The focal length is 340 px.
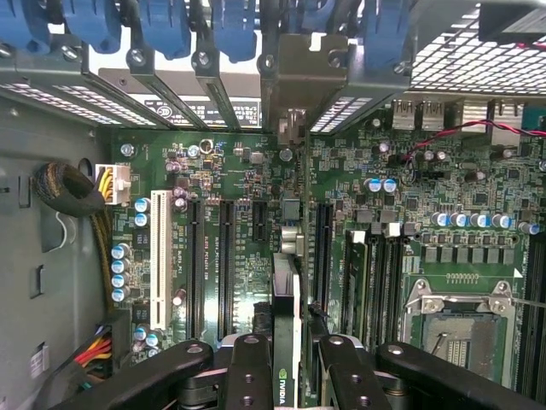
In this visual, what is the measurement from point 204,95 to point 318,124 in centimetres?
6.8

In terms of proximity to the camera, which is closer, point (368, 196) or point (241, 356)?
point (241, 356)

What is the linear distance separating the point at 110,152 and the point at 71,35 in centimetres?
11.9

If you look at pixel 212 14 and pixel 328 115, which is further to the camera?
pixel 328 115

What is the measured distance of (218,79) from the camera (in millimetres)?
109

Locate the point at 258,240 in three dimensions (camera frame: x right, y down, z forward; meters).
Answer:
(-0.009, 0.020, 0.216)

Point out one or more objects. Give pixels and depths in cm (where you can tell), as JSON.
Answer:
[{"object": "gpu", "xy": [286, 342]}, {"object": "motherboard", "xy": [240, 189], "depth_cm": 21.5}]

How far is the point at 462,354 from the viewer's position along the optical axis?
225 millimetres

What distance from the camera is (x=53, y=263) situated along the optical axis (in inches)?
6.64

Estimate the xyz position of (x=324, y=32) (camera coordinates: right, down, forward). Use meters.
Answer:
(0.016, -0.054, 0.102)

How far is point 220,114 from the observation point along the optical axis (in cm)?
16.8

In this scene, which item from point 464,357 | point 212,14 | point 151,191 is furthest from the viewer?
point 464,357

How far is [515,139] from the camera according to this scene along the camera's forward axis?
187mm

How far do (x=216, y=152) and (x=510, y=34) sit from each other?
161mm

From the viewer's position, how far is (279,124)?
17.6 centimetres

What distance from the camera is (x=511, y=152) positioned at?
0.671 feet

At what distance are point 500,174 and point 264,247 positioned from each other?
0.162m

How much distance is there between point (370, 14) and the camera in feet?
0.292
